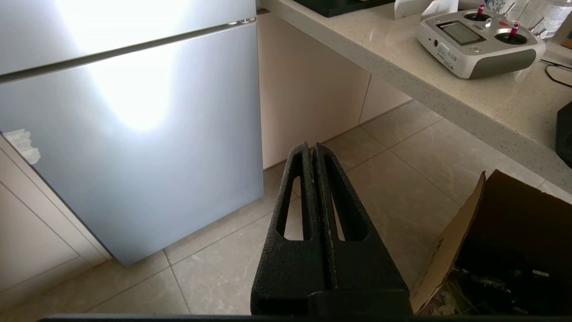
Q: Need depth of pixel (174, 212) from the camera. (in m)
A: 1.02 m
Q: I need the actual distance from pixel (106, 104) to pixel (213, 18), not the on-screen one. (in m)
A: 0.32 m
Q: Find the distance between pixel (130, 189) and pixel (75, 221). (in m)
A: 0.24 m
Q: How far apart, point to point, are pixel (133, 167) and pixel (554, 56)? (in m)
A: 1.01 m
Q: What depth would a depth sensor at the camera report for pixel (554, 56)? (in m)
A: 0.57 m
